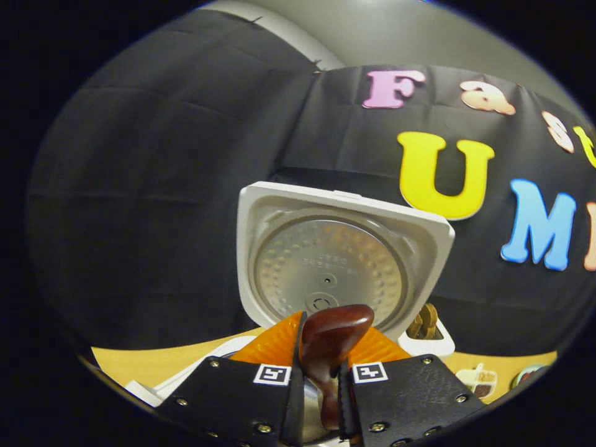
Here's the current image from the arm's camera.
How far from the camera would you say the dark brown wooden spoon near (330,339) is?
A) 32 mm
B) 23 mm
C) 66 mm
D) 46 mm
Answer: C) 66 mm
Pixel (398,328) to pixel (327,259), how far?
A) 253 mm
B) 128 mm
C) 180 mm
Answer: B) 128 mm
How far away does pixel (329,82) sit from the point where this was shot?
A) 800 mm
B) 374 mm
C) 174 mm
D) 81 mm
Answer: A) 800 mm
